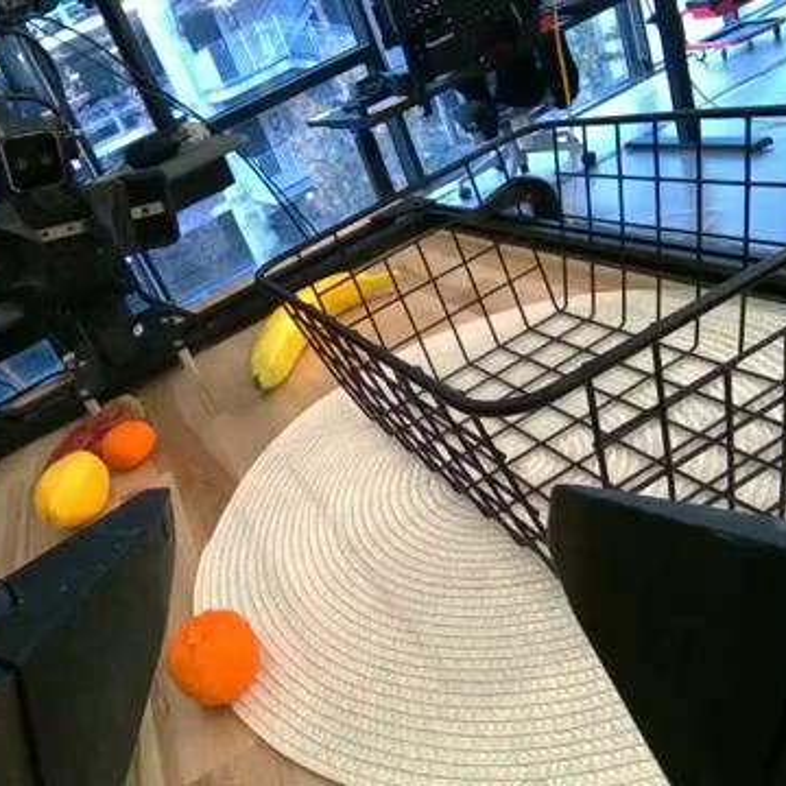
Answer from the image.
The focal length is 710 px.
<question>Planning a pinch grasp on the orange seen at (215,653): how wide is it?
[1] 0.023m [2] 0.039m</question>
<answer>2</answer>
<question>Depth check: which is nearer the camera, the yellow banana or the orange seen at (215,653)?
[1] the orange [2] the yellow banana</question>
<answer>1</answer>
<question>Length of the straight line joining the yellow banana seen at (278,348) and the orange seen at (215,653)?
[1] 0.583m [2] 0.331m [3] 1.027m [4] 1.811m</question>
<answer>2</answer>
